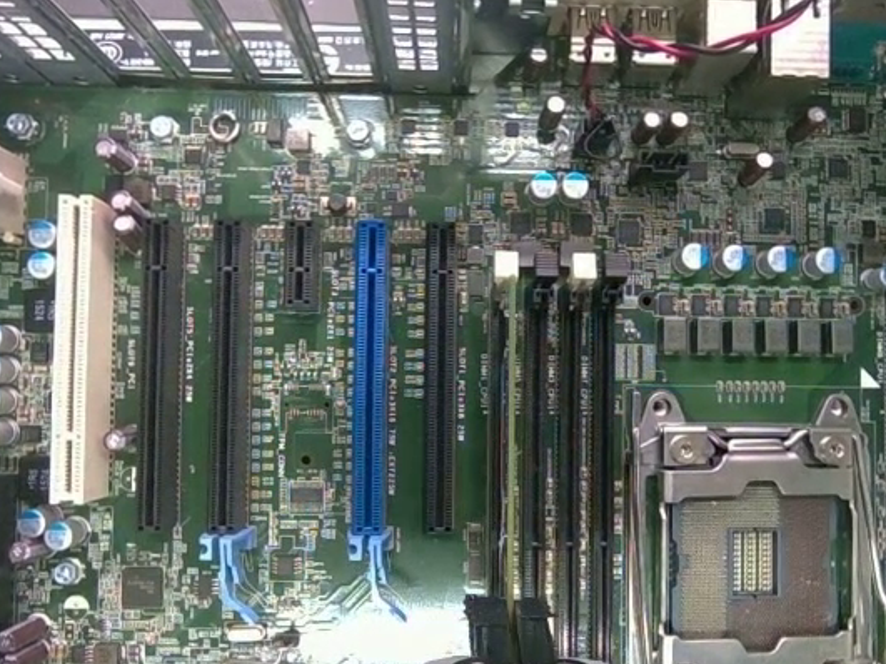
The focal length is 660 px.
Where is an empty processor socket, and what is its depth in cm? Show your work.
Pixel: (758, 553)
Endpoints: (633, 544), (872, 551)
Size in pixels = sqrt((872 - 633)**2 + (551 - 544)**2) = 239 px
True size ~ 7.5 cm
Depth = focal length * true size / size in pixels = 660 * 7.5 / 239 = 20.7 cm
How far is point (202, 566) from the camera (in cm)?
19.3
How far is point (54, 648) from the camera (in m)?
0.19
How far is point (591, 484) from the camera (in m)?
0.20
